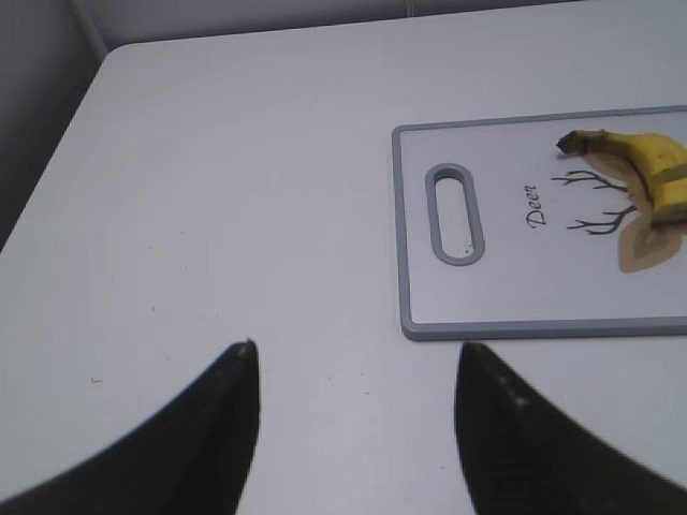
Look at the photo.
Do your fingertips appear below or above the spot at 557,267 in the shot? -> below
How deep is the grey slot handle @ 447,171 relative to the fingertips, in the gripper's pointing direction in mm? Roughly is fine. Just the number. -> 356
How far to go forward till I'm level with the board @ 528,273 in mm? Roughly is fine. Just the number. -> 255
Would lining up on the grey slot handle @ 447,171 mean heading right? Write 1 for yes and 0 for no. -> 1
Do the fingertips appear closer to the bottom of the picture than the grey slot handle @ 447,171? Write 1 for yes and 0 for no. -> 1
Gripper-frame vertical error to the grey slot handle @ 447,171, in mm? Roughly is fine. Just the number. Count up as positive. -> -33
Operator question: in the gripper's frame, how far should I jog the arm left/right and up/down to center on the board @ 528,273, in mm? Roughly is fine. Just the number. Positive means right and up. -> (130, -86)
